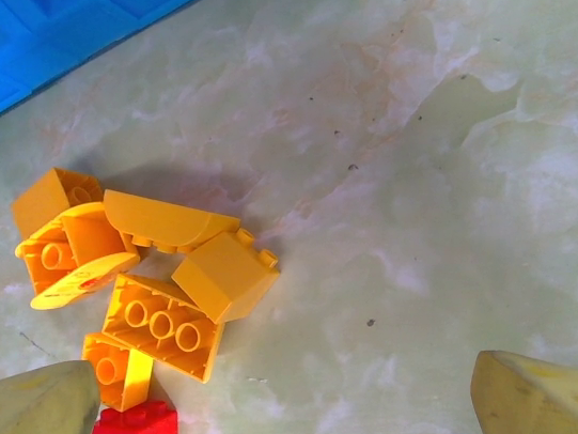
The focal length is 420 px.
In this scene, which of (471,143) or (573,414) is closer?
(573,414)

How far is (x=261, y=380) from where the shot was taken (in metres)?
0.203

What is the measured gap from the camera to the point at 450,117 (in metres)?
0.185

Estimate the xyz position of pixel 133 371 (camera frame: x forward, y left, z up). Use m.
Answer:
(0.204, 0.078, -0.077)

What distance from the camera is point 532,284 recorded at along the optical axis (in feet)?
0.553

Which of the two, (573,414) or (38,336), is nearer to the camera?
(573,414)

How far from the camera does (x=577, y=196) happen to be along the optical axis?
0.546ft

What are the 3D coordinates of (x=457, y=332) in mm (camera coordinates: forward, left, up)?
(176, -71, -49)

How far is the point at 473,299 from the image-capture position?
0.574 ft

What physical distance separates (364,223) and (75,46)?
182 millimetres

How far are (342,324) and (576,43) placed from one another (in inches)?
6.05

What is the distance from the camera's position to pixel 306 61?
0.694ft

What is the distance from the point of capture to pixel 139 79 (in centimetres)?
24.7

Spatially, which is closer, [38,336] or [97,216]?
[97,216]

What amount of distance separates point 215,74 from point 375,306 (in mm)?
149

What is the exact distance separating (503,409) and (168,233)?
0.150 meters

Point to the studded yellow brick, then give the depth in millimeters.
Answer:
[161,325], 204 millimeters

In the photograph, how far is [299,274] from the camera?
0.202 metres
